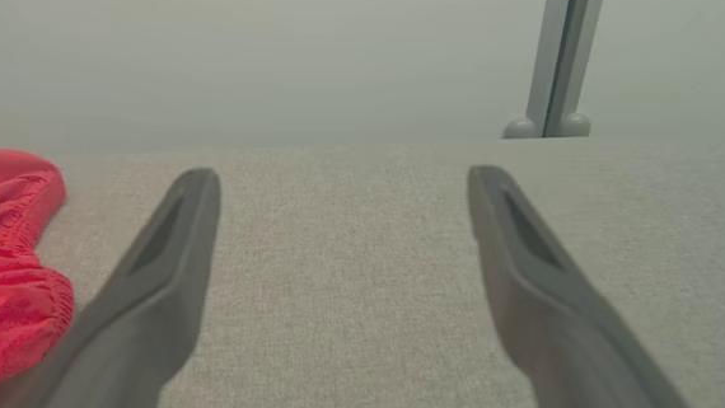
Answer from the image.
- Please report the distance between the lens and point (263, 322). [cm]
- 30 cm
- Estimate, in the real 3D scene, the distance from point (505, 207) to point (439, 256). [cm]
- 25 cm
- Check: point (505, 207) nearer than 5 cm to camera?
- Nope
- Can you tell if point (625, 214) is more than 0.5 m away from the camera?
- Nope
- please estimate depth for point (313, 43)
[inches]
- 28 in
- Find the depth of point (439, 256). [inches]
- 14 in
